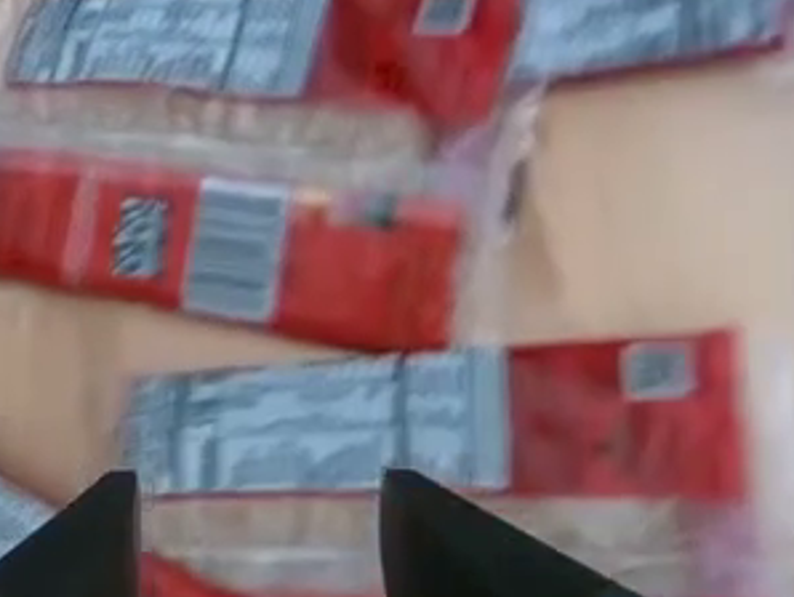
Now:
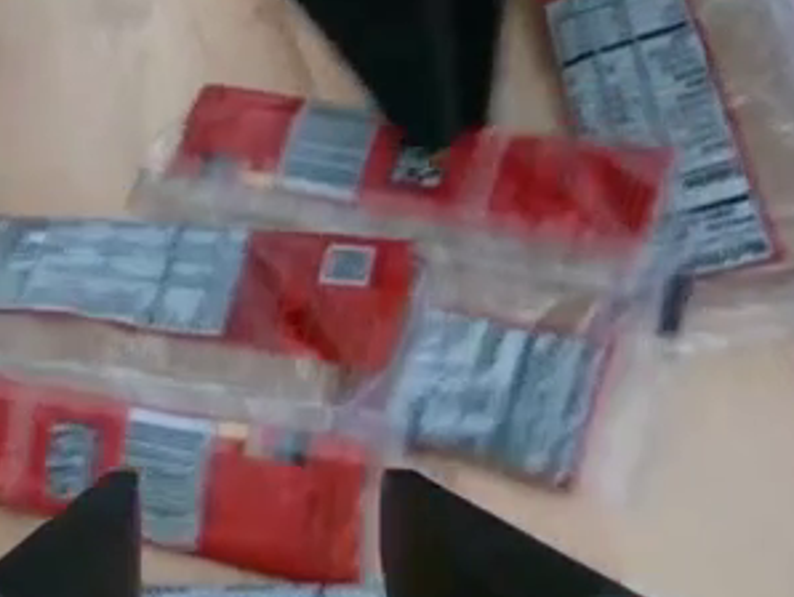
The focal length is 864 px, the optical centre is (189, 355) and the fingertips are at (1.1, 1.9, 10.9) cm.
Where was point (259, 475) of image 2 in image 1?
[342, 243]
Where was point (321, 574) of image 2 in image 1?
[405, 342]
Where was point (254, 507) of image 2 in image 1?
[336, 277]
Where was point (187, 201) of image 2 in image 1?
out of view
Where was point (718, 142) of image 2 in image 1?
out of view
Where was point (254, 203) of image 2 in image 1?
out of view
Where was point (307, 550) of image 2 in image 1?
[392, 319]
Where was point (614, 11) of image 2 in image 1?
out of view
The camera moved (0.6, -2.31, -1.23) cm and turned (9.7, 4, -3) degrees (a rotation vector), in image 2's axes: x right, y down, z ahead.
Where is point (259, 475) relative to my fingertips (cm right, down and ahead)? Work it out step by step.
Match in image 1: (342, 243)
Lens distortion: small
Without the rotation = (342, 243) rotated by (-9.7, -4, 3) degrees = (281, 397)
Shift in y = 397 - 475 = -78 px
Pixels from centre = 397 - 355 = 42 px
Depth = (focal length * move down - pixels from centre * move ahead) / shift = (864 * (-2.31) - 42 * (-1.23)) / (-78) = (-1995.84 - (-51.66)) / (-78) = -1944.18 / (-78) = 24.9 cm
Right of the camera = (x - centre x) * depth / focal length = (259 - 189) * 24.9 / 864 = 2.0 cm
Down from the camera = (y - centre y) * depth / focal length = (475 - 355) * 24.9 / 864 = 3.5 cm
From the fingertips = (right, down, depth) - fingertips = (2.0, 3.5, 24.9) - (1.1, 1.9, 10.9) = (0.9, 1.6, 14.0) cm
Would closing now pinch that exact spot? no
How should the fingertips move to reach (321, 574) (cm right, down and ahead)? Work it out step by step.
Match in image 1: (405, 342)
Lens distortion: small
Without the rotation = (405, 342) rotated by (-9.7, -4, 3) degrees = (341, 498)
Shift in y = 498 - 574 = -76 px
Pixels from centre = 498 - 355 = 143 px
Depth = (focal length * move down - pixels from centre * move ahead) / shift = (864 * (-2.31) - 143 * (-1.23)) / (-76) = (-1995.84 - (-175.89)) / (-76) = -1819.95 / (-76) = 23.9 cm
Right of the camera = (x - centre x) * depth / focal length = (321 - 189) * 23.9 / 864 = 3.7 cm
Down from the camera = (y - centre y) * depth / focal length = (574 - 355) * 23.9 / 864 = 6.1 cm
From the fingertips = (right, down, depth) - fingertips = (3.7, 6.1, 23.9) - (1.1, 1.9, 10.9) = (2.6, 4.2, 13.0) cm
Would closing now pinch that exact spot? no
